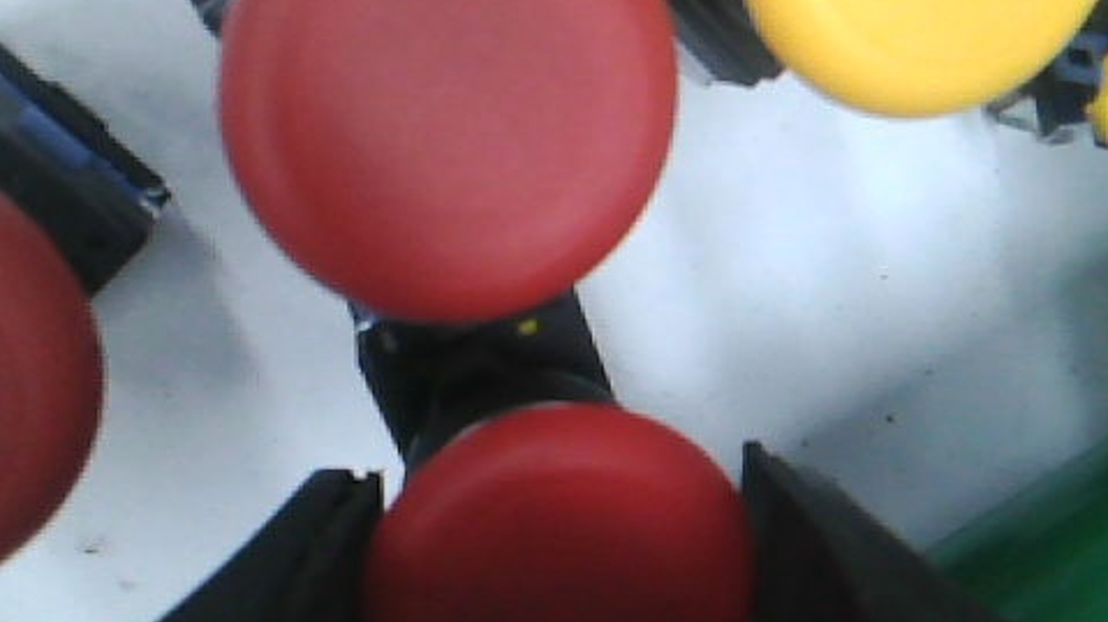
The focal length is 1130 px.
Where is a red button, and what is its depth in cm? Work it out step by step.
Location: (449, 82)
Edge pixels: (220, 89), (674, 89)
Size in the image = 674 − 220 = 454 px
True size ≈ 3.7 cm
Distance = focal length × true size / size in the image = 1130 × 3.7 / 454 = 9.2 cm
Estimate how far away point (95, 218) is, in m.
0.12
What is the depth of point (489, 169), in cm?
9.3
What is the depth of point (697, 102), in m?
0.18
